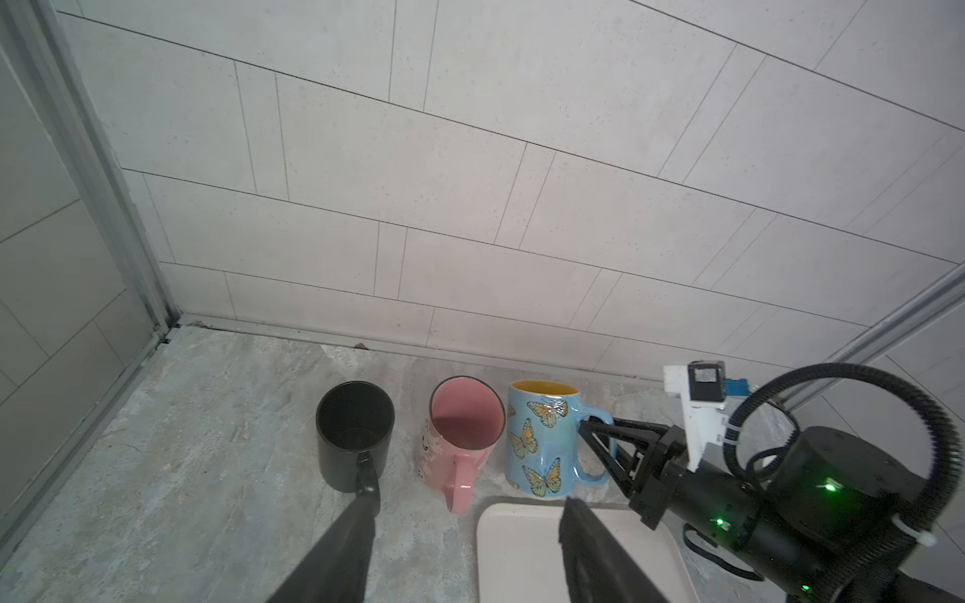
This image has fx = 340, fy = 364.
How far would the fingers have to move in a straight line to touch the pink mug at (467, 415) (cm)? No need to be exact.
Answer: 33
my fingertips and the handle at (464, 476), less than 50 cm apart?
Answer: Yes
how much further does the gripper need to advance to be level with the black mug at (357, 413)
In cm, please. No need to be exact.
Answer: 26
What's the left-right separation from the fingertips to the black mug at (357, 413) (cm)? No need to be exact. Positive means left.
Answer: 13
